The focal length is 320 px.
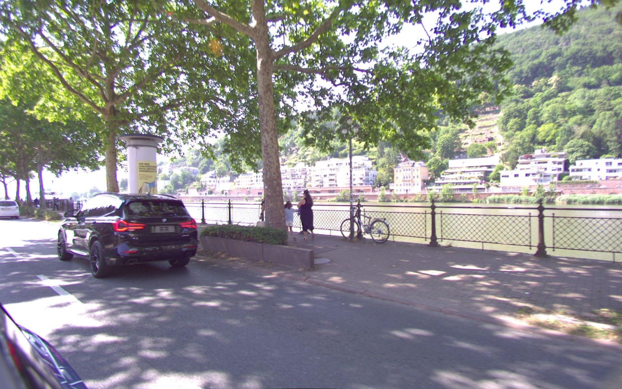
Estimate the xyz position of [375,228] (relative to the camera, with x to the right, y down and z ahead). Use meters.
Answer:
(2.16, 1.05, 10.00)

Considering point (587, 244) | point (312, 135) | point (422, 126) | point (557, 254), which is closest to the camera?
point (587, 244)

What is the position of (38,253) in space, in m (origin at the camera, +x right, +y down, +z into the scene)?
(-7.66, 1.66, 9.26)

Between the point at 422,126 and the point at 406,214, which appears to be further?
the point at 422,126

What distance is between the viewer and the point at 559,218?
7315 millimetres

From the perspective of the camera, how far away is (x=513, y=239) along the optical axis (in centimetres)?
781

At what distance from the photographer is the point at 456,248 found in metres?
8.60

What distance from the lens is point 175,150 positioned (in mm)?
24336

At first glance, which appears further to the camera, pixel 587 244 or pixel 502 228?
pixel 502 228

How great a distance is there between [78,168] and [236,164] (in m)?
44.7

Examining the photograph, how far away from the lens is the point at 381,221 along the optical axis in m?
9.94

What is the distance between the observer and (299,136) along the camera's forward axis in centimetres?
1363

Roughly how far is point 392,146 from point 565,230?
8.74 meters

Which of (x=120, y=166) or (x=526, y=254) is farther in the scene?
(x=120, y=166)

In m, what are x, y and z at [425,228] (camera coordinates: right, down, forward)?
(3.45, 0.97, 9.32)

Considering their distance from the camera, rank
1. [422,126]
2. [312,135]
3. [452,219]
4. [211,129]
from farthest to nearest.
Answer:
1. [211,129]
2. [312,135]
3. [422,126]
4. [452,219]

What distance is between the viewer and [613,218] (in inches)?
262

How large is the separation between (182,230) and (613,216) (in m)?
8.64

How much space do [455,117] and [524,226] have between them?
3.49m

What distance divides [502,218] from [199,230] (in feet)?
23.3

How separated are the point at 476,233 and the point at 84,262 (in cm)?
994

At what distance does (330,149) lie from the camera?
13.9 m

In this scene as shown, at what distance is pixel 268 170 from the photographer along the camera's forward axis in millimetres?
8873
